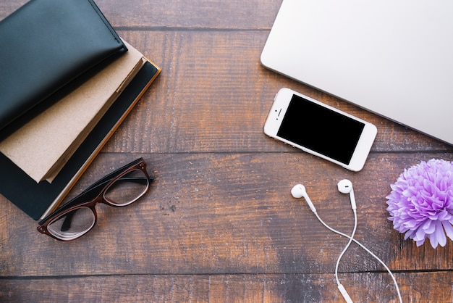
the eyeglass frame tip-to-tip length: 14 cm
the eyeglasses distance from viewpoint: 54 cm
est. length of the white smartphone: 12 cm
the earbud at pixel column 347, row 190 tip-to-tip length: 4 cm
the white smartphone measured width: 6 cm
